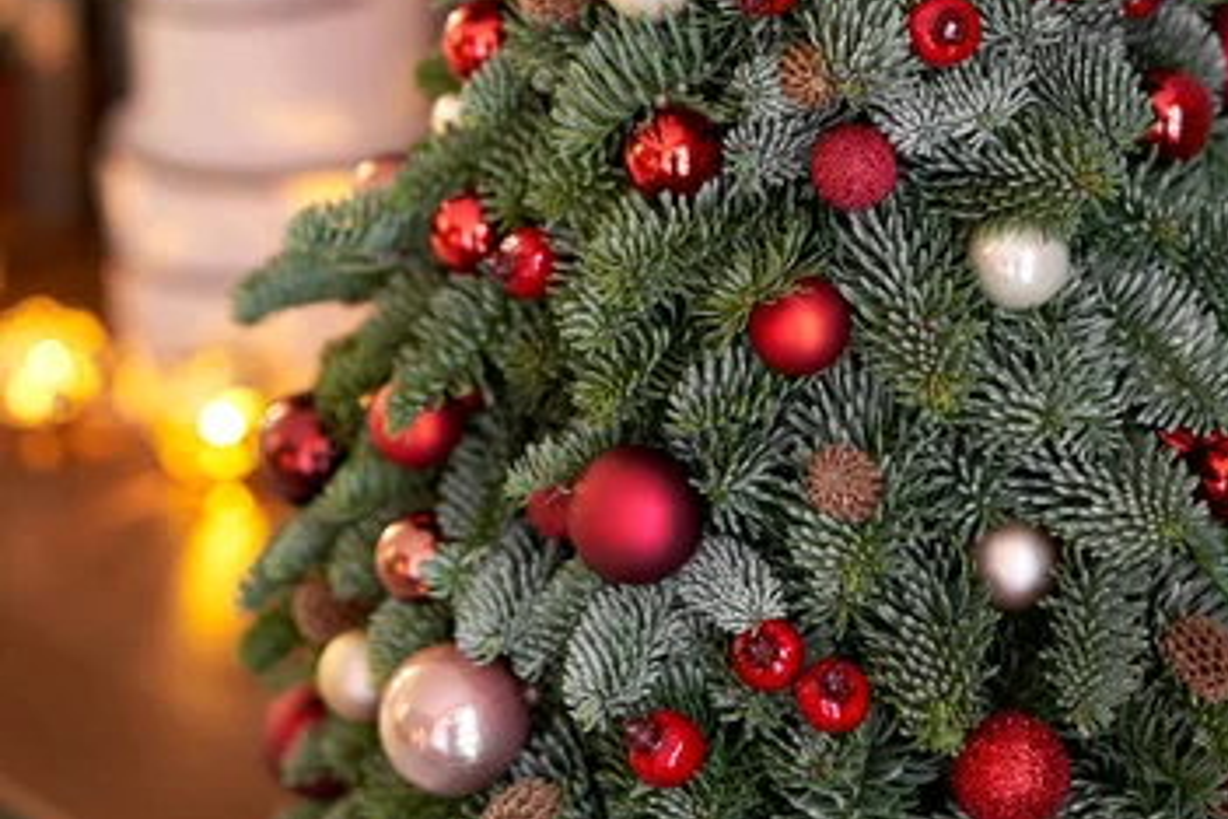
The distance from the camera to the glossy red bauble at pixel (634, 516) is 886 mm.
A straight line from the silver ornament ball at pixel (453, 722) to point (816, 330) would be 152 mm long.
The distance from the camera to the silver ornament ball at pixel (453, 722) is 916 mm.
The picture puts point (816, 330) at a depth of 881 mm.
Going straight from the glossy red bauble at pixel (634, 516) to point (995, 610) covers 102 mm.
